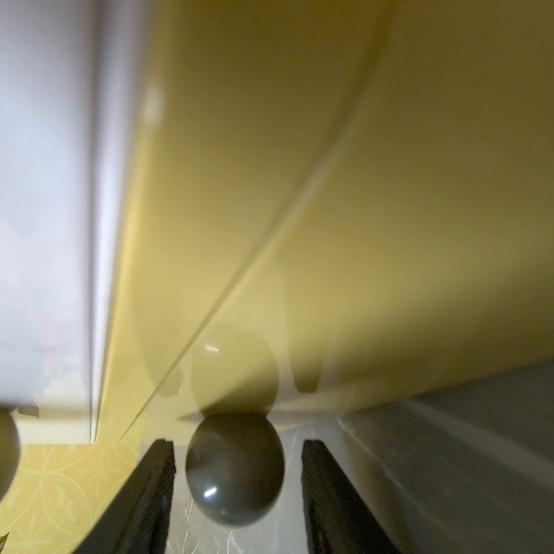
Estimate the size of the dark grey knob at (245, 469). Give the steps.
Actual span ~ 2.8 cm
Edges: (185, 469), (284, 469)
Span in the image = 284 - 185 = 99 px
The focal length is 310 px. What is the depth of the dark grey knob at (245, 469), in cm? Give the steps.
Depth = focal length * actual span / span in the image = 310 * 2.8 / 99 = 8.8 cm
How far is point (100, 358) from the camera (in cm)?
6.4
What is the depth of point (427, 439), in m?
0.07
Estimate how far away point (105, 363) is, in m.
0.07
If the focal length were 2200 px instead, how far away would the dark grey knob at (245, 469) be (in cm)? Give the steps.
Depth = focal length * actual span / span in the image = 2200 * 2.8 / 99 = 62.2 cm
